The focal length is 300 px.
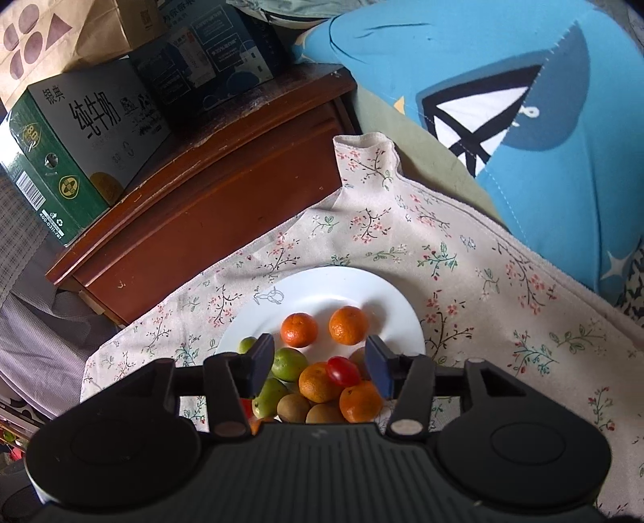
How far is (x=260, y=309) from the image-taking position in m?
0.31

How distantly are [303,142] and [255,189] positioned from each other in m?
0.08

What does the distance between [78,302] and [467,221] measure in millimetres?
704

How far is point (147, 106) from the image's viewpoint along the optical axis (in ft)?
1.41

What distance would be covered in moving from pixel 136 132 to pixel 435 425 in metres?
0.54

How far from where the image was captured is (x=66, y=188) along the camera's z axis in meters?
0.25

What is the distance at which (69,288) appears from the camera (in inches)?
19.42

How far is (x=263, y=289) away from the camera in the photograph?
0.34 metres

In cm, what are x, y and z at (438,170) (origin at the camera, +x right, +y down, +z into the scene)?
(9.7, -8.0, 21.7)

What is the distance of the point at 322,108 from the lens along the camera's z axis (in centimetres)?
31.0

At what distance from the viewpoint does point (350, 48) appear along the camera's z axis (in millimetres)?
226

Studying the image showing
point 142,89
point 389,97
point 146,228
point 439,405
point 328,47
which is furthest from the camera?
point 142,89

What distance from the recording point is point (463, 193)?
0.641 feet

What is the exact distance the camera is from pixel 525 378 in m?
0.17

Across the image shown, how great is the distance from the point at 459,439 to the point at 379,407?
15.6cm

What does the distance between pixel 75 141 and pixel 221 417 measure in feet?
1.22

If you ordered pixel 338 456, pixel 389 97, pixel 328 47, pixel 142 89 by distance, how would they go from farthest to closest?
pixel 142 89 > pixel 328 47 > pixel 389 97 > pixel 338 456

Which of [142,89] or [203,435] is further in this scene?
[142,89]

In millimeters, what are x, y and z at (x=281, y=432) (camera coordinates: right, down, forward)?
(-7, 34, 55)

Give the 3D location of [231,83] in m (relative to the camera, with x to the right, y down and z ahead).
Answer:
(-0.148, -0.323, 0.430)

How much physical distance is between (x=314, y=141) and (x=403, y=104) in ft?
0.50

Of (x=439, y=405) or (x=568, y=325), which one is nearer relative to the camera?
(x=568, y=325)
